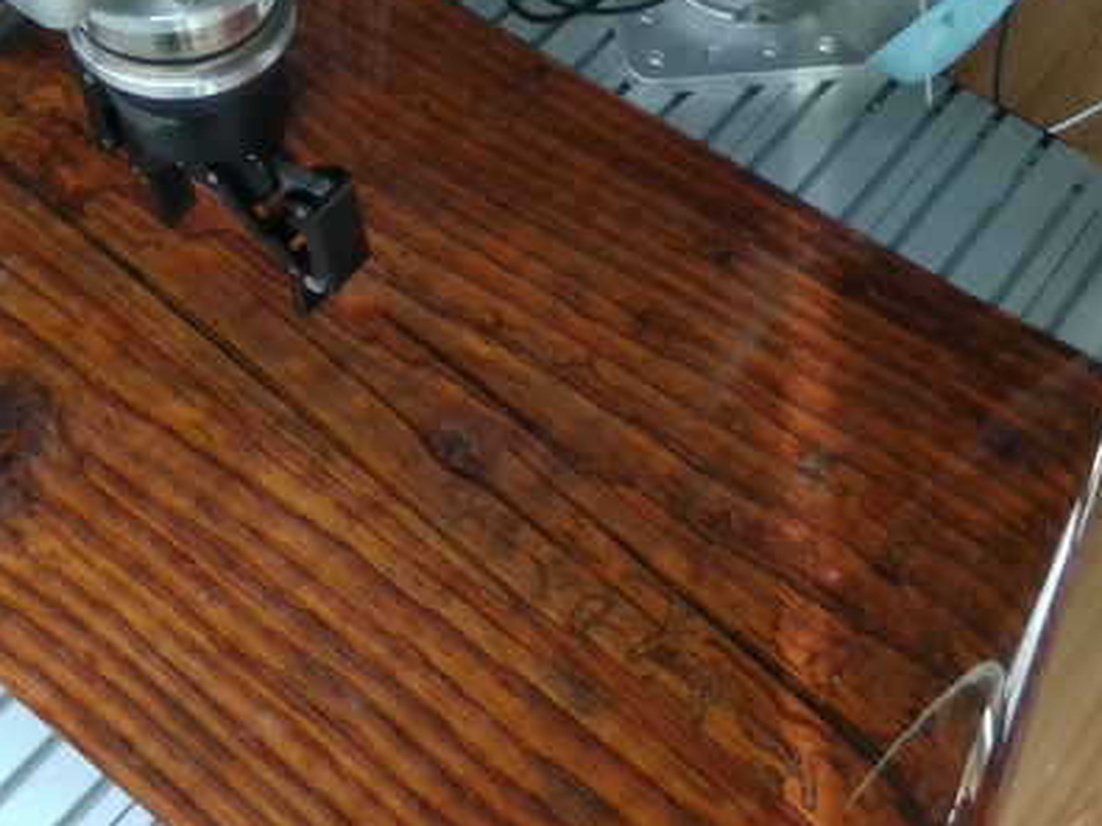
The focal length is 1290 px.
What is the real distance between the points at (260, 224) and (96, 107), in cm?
10.3
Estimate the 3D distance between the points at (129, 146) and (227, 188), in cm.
9.0
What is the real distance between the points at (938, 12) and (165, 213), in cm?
52.5
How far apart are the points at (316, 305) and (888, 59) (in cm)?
49.1
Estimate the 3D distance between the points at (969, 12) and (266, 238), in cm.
53.2
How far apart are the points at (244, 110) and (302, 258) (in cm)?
8.8
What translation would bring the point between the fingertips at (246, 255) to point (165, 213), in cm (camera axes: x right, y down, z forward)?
-4.1, -2.1, 0.0
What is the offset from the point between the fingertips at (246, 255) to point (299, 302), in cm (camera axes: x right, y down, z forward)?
3.1, 2.5, -3.0
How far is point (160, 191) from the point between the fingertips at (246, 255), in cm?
5.2
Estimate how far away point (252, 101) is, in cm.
51.6
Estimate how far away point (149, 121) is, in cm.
51.2
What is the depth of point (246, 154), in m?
0.541
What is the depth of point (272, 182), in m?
0.550
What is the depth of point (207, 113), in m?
0.506
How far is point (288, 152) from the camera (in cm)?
55.2
